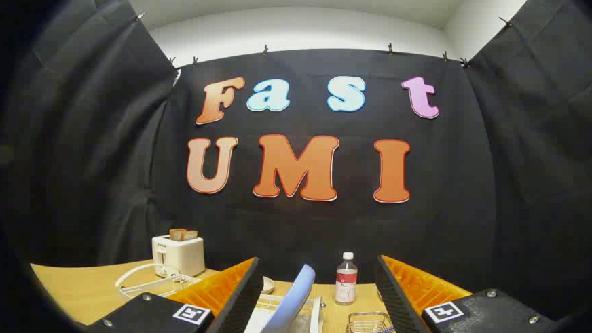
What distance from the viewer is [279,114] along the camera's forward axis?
102.0 cm

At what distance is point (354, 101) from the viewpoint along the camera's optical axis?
3.236ft

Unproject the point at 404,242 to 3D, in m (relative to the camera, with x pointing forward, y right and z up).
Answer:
(0.744, 0.414, -0.341)

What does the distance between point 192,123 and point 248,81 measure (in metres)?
0.399

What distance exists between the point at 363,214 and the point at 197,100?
1.098 m

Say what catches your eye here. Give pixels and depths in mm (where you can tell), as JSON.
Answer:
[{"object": "white wire stand", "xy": [149, 282]}, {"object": "small clear bottle", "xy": [345, 279]}, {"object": "white toaster", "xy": [178, 255], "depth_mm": 562}, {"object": "light blue plate", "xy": [289, 302]}, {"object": "wooden table", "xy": [75, 292]}]

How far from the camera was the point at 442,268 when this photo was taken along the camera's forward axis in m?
0.666

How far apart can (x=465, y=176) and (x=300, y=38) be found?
154.4 cm

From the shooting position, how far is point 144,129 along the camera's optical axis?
3.318 ft

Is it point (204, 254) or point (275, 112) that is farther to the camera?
point (275, 112)

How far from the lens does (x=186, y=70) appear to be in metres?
1.244

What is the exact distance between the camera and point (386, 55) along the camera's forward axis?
3.528 feet

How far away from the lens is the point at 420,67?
39.78 inches

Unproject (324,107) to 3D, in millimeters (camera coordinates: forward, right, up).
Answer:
(996, 130, 316)

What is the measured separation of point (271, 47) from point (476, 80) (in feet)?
4.678

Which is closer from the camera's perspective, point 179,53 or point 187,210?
point 187,210

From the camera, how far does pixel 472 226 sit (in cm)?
68.1

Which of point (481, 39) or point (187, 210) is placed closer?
point (187, 210)
